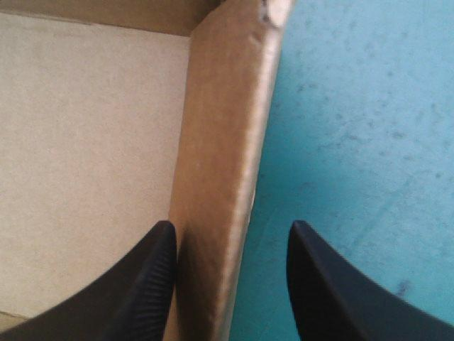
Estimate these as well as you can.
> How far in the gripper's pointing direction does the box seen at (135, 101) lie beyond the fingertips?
8.1 centimetres
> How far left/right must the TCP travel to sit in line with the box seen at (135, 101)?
Left by 5.0 centimetres
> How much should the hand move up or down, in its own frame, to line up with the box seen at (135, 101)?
Up by 3.4 centimetres
